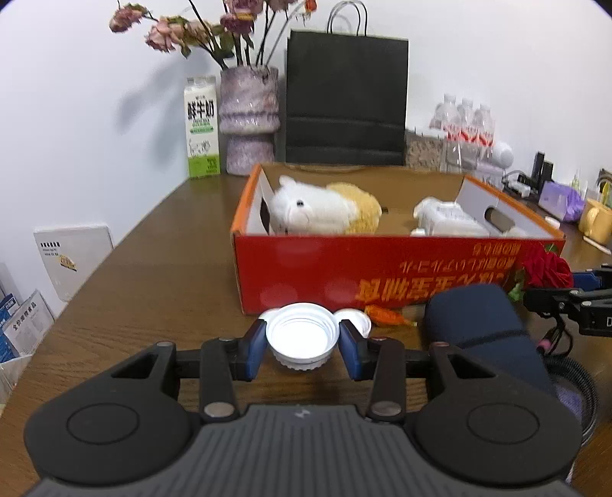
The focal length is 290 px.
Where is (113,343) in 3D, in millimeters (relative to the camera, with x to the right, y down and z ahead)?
(-152, 70, 184)

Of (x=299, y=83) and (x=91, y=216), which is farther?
(x=91, y=216)

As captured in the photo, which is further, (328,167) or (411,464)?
(328,167)

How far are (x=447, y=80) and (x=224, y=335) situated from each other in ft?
2.569

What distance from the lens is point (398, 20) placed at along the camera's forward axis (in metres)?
0.506

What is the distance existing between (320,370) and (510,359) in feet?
0.401

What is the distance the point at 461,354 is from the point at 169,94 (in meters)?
0.781

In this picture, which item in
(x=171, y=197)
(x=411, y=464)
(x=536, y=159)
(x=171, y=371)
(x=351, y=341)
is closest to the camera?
(x=411, y=464)

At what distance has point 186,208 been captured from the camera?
433 mm

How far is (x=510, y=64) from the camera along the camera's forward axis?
53.2 cm

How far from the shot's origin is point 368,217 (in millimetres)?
294

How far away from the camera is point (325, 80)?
506mm

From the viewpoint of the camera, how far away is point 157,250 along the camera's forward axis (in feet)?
1.032

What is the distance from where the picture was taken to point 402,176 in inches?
15.65

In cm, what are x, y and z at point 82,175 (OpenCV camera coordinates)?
(-68.8, -25.0, 66.6)

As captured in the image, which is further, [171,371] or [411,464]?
[171,371]

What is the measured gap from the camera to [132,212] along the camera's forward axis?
742mm

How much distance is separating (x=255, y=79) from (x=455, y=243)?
497mm

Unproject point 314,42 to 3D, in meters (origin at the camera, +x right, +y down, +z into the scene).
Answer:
(0.021, -0.437, 0.468)

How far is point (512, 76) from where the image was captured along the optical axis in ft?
1.809

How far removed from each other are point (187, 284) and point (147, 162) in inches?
23.39

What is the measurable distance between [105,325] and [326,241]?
200mm

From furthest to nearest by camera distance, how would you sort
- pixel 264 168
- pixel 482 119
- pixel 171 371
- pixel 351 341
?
pixel 482 119
pixel 264 168
pixel 351 341
pixel 171 371
